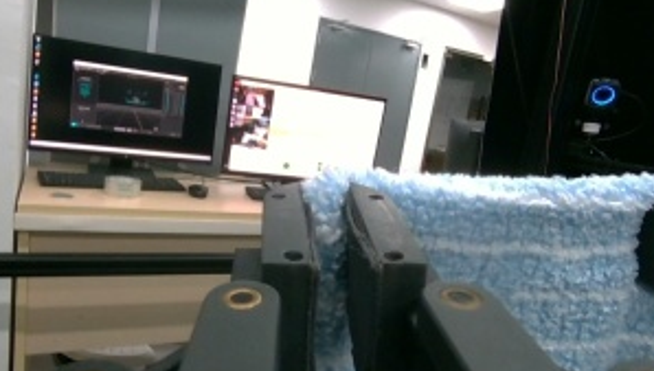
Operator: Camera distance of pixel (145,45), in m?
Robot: ~1.697 m.
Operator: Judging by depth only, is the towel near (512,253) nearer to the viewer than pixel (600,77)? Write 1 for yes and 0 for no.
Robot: 1
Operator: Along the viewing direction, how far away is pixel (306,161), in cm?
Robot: ~180.8 cm.
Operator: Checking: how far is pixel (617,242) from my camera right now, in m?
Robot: ~0.142 m.
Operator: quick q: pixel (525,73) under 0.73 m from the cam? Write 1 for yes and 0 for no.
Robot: 0
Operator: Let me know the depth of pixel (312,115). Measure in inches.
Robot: ~70.0 in.
